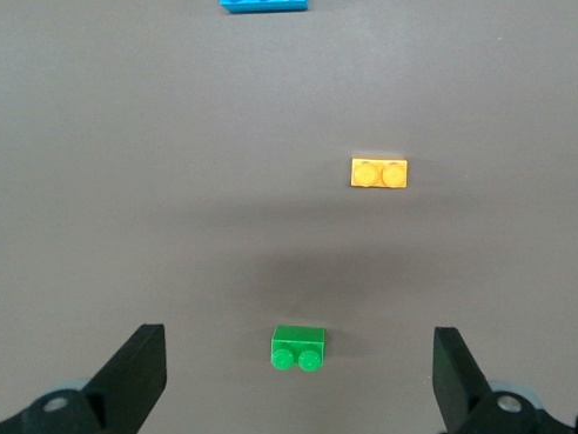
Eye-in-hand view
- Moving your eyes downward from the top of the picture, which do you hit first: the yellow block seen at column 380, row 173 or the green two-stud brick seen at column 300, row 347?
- The yellow block
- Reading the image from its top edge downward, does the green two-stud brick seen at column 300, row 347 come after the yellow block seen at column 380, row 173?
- Yes
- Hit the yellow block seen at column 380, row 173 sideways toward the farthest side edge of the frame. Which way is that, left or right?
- Left
